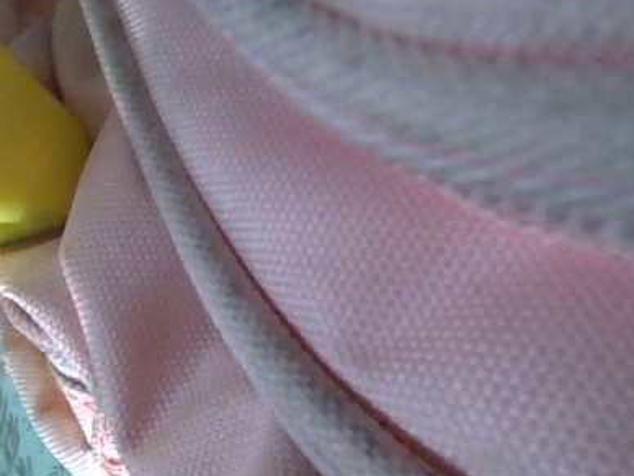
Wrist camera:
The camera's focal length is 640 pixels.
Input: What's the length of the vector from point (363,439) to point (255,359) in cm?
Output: 1.3 centimetres
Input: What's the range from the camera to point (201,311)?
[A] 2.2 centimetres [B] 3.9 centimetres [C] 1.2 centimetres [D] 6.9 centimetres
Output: [D] 6.9 centimetres
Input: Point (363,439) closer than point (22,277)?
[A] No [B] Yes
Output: [B] Yes
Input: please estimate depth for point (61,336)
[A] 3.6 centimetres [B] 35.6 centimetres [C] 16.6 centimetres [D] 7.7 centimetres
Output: [D] 7.7 centimetres
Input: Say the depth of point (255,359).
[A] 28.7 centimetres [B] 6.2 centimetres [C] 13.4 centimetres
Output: [B] 6.2 centimetres
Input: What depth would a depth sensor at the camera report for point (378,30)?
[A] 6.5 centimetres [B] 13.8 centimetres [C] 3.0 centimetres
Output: [A] 6.5 centimetres
